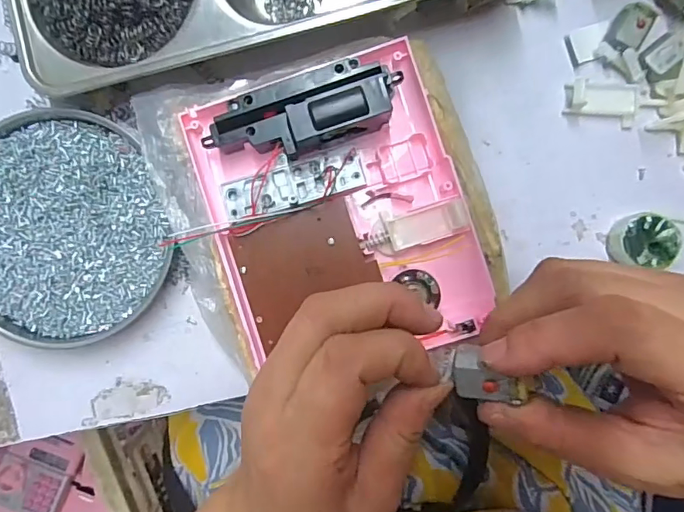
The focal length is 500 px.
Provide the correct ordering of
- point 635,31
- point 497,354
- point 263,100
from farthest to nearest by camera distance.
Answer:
point 635,31 → point 263,100 → point 497,354

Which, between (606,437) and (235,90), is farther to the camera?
(235,90)

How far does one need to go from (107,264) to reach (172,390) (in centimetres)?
8.9

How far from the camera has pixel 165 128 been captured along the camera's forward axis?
0.266 metres

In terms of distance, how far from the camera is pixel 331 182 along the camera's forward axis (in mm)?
267

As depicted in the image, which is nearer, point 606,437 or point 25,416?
point 606,437

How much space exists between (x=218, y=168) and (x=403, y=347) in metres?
0.160

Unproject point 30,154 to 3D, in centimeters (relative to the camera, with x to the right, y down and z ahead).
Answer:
(-18.6, -6.1, 28.3)

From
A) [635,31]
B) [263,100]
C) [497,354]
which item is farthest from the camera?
[635,31]

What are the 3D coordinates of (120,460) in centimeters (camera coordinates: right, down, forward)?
(-27.8, 25.5, 61.0)

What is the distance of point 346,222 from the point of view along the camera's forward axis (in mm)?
272

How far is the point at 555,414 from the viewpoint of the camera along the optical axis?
182 millimetres

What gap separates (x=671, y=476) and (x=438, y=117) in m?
0.183

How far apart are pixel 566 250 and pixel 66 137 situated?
30.8 centimetres

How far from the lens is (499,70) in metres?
0.309

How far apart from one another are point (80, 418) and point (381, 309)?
0.231m

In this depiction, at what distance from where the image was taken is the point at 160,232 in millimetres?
290

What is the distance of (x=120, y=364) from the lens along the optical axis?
306 millimetres

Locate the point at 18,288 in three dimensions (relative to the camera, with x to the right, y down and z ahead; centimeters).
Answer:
(-19.3, 1.9, 28.4)

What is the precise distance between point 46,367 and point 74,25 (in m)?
0.206

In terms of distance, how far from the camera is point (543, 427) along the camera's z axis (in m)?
0.181

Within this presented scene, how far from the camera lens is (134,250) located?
29.6 centimetres
